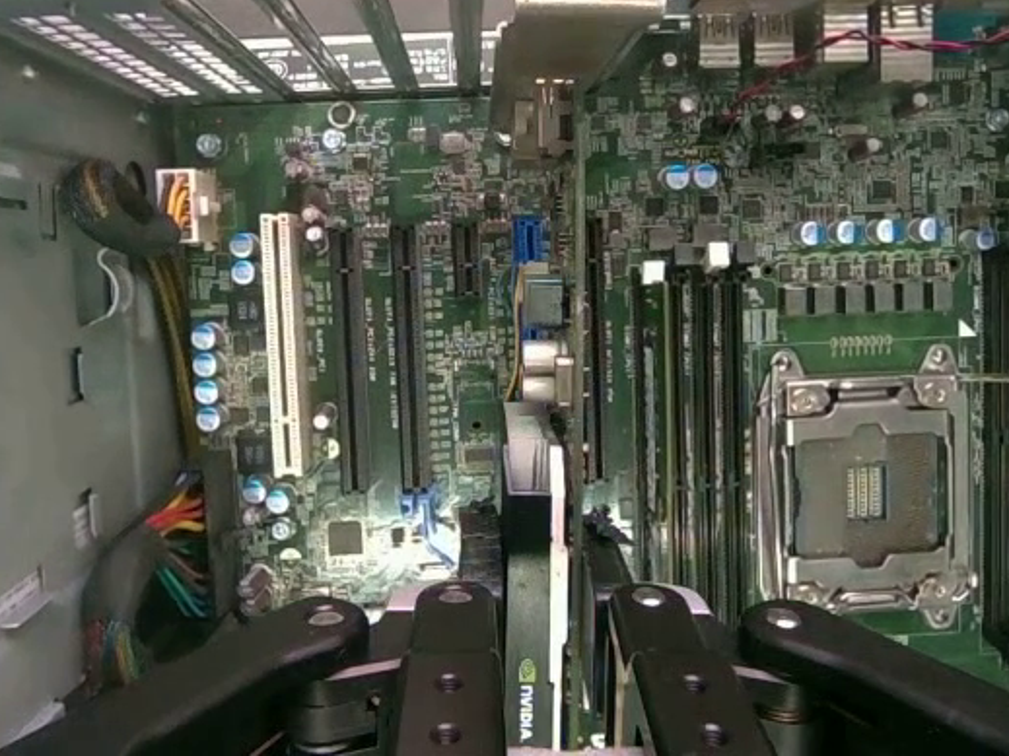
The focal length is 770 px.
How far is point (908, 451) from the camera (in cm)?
26.6
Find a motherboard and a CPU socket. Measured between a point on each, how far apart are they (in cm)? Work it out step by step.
Motherboard: at (796, 300), depth ≈ 25.9 cm
CPU socket: at (864, 455), depth ≈ 26.6 cm
Gap across the image ≈ 6.1 cm
Depth gap = 26.6 - 25.9 = 0.7 cm
Straight-line distance = √(gap across the image² + depth gap²) = √(6.1² + 0.7²) = 6.1 cm
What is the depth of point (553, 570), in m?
0.131
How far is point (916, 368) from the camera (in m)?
0.267
